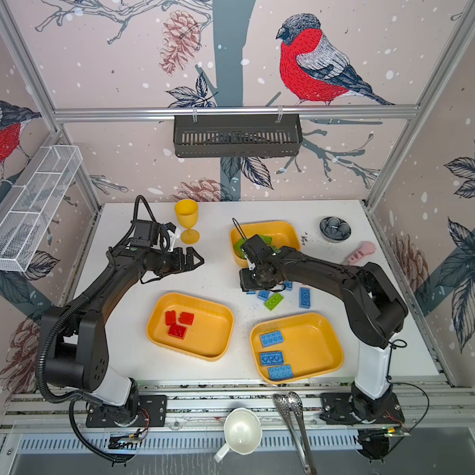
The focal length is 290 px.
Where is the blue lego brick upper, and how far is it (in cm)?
(277, 357), 81.4 cm
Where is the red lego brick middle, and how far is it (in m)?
(186, 318), 0.902 m
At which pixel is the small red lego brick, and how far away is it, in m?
(170, 316), 0.910 m
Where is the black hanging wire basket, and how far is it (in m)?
(194, 137), 0.972 m
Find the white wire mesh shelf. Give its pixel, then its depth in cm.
(61, 163), 94.9 cm
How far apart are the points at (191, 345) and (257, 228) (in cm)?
49.5
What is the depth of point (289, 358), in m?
0.832
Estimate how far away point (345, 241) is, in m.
1.068
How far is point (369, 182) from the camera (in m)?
1.225
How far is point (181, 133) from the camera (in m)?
0.976
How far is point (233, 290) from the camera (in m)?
0.982
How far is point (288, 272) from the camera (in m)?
0.669
